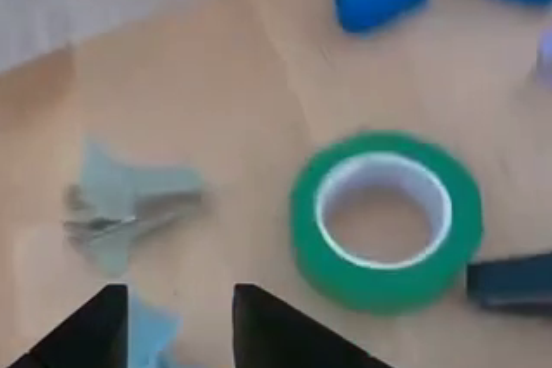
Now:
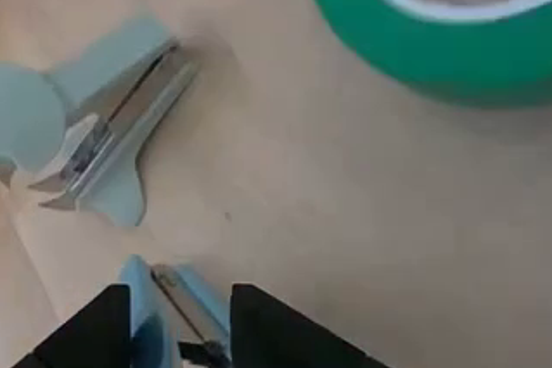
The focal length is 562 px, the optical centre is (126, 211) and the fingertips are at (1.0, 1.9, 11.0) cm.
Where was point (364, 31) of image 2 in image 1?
[304, 241]
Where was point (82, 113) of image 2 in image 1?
[138, 201]
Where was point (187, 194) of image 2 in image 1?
[155, 272]
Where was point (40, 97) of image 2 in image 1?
[123, 180]
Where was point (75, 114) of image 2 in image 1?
[136, 200]
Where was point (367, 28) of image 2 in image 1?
[308, 241]
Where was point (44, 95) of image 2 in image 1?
[125, 181]
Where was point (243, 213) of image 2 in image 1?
[188, 297]
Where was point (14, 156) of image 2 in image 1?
[100, 206]
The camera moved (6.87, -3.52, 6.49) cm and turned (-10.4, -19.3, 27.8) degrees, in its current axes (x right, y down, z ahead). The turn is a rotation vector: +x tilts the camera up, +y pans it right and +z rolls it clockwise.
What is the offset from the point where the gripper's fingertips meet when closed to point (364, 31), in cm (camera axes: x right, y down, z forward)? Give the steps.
Match in image 1: (304, 241)
Lens distortion: small
With the camera's turn undone = (304, 241) rotated by (10.4, 19.3, -27.8) degrees = (511, -20)
Disparity in x = 511 - 364 = 147 px
Pixels from centre = 511 - 126 = 385 px
Depth = (focal length * move right - pixels from centre * move ahead) / disparity = (562 * 6.87 - 385 * 6.49) / 147 = (3860.94 - 2498.65) / 147 = 1362.29 / 147 = 9.3 cm
Right of the camera = (x - centre x) * depth / focal length = (364 - 126) * 9.3 / 562 = 3.9 cm
Down from the camera = (y - centre y) * depth / focal length = (31 - 211) * 9.3 / 562 = -3.0 cm
From the fingertips = (right, down, depth) - fingertips = (3.9, -3.0, 9.3) - (1.0, 1.9, 11.0) = (2.9, -4.9, -1.7) cm
Between the fingers? no
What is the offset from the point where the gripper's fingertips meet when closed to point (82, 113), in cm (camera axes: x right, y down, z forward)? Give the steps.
Match in image 1: (138, 201)
Lens distortion: small
With the camera's turn undone = (138, 201) rotated by (10.4, 19.3, -27.8) degrees = (298, 44)
Disparity in x = 298 - 82 = 216 px
Pixels from centre = 298 - 126 = 172 px
Depth = (focal length * move right - pixels from centre * move ahead) / disparity = (562 * 6.87 - 172 * 6.49) / 216 = (3860.94 - 1116.28) / 216 = 2744.66 / 216 = 12.7 cm
Right of the camera = (x - centre x) * depth / focal length = (82 - 126) * 12.7 / 562 = -1.0 cm
Down from the camera = (y - centre y) * depth / focal length = (113 - 211) * 12.7 / 562 = -2.2 cm
From the fingertips = (right, down, depth) - fingertips = (-1.0, -2.2, 12.7) - (1.0, 1.9, 11.0) = (-2.0, -4.1, 1.7) cm
Between the fingers? no
